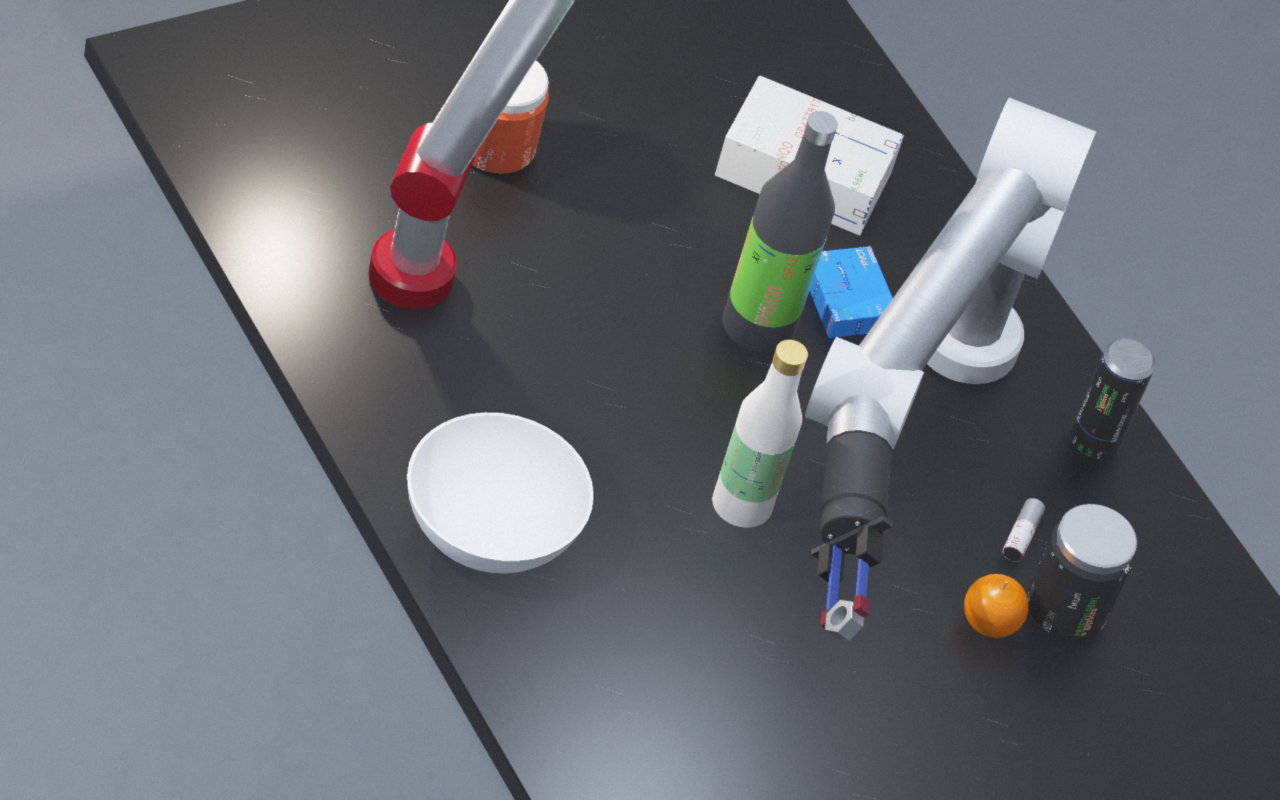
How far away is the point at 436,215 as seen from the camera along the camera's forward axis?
386.6 cm

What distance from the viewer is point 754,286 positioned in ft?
12.973

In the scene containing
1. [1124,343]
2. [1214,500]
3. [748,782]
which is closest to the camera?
[748,782]

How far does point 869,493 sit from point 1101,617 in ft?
0.916

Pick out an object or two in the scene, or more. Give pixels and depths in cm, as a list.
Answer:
- bottle [783,245]: 389.7 cm

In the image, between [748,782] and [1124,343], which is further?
[1124,343]

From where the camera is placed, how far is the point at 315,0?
4223 millimetres

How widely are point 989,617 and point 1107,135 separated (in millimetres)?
1817

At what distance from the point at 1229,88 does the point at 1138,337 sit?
0.523 metres

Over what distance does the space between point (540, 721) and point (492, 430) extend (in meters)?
0.310

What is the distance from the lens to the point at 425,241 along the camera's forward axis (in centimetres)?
391.6

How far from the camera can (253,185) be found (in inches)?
158.98

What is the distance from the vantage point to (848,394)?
149.76 inches

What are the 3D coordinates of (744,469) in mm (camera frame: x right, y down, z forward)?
(100, 67, 3807)

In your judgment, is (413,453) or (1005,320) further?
(1005,320)

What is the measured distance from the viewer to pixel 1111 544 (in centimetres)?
378.2

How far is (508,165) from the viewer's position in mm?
4097

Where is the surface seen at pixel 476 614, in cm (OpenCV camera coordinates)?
(-15.4, 20.3, 374.2)
